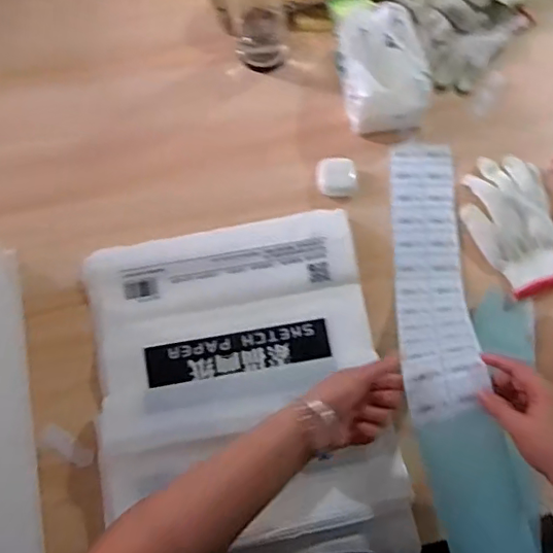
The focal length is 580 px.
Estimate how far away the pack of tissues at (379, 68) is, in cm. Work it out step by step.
Edges: (385, 1), (384, 132)
Physical span ≈ 16.9 cm
Apparent span = sqrt((385 - 384)^2 + (132 - 1)^2) = 131 px
Distance = focal length * physical span / apparent span = 580 * 16.9 / 131 = 74.8 cm
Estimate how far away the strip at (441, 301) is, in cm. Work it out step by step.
Edges: (406, 144), (451, 415)
Physical span ≈ 31.8 cm
Apparent span = sqrt((451 - 406)^2 + (415 - 144)^2) = 275 px
Distance = focal length * physical span / apparent span = 580 * 31.8 / 275 = 67.1 cm
